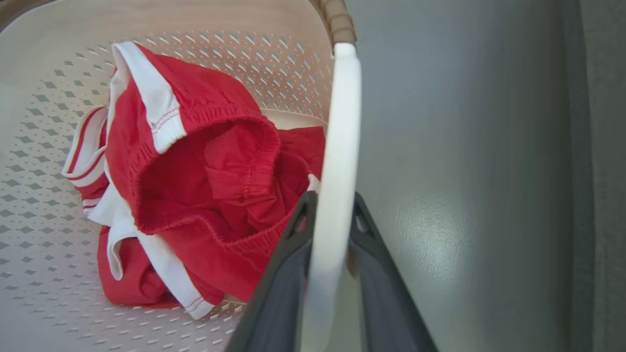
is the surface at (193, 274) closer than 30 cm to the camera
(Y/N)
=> Y.
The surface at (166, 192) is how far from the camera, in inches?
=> 6.5 in or so.
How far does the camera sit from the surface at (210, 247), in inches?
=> It's about 6.5 in away.
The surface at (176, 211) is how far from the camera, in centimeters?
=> Somewhere near 16.7 cm.
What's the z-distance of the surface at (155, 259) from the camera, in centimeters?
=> That's 17.6 cm.
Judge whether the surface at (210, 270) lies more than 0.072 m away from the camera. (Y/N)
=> Y.
